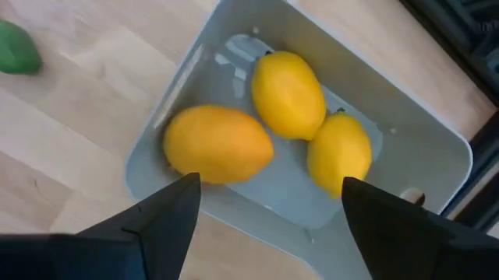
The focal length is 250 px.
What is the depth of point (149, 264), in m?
0.06
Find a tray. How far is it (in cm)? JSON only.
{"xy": [422, 148], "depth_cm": 20.1}
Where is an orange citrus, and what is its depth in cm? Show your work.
Position in the image: (218, 144)
Opposite edges: (165, 130), (270, 160)
Size in the image = sqrt((270 - 165)^2 + (160 - 130)^2) = 109 px
Physical size ≈ 7.9 cm
Depth = focal length * physical size / size in the image = 250 * 7.9 / 109 = 18.1 cm
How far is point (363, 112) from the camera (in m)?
0.22
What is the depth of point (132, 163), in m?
0.14
